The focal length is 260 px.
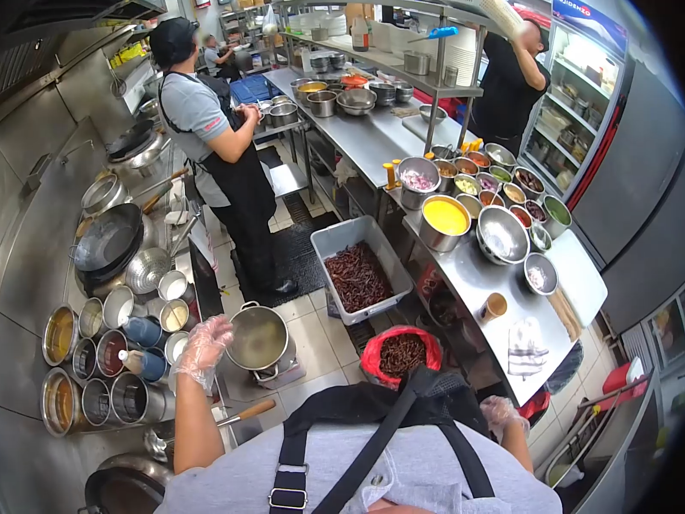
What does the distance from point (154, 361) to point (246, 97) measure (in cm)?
292.6

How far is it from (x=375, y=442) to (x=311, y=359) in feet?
4.335

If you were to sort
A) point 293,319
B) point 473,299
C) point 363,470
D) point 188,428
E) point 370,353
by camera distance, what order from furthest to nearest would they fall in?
1. point 293,319
2. point 370,353
3. point 473,299
4. point 188,428
5. point 363,470

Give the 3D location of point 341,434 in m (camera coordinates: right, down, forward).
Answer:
(0.005, 0.196, 0.243)

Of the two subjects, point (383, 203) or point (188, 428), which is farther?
point (383, 203)

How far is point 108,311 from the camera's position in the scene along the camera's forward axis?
69.1 centimetres

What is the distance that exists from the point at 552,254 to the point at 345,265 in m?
0.995

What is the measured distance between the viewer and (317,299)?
1.680 m

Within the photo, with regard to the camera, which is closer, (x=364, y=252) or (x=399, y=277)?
(x=399, y=277)

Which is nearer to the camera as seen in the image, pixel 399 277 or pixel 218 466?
pixel 218 466

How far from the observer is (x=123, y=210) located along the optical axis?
3.183 ft

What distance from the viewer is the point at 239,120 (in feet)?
3.058

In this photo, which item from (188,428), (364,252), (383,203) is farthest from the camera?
(364,252)

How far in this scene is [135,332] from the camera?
0.581m

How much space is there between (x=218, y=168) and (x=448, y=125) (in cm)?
120.3

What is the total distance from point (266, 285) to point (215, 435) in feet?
3.788

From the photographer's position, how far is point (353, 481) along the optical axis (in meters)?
0.164

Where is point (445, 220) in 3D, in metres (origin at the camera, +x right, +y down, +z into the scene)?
(0.339, -0.117, 0.806)

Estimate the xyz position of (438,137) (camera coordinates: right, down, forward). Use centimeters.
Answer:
(50.5, -60.2, 117.8)

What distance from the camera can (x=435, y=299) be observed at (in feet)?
3.495

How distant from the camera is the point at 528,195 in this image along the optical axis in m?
0.928

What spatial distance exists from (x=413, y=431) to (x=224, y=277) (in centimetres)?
173.8

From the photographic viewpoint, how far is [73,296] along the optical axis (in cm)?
86.8
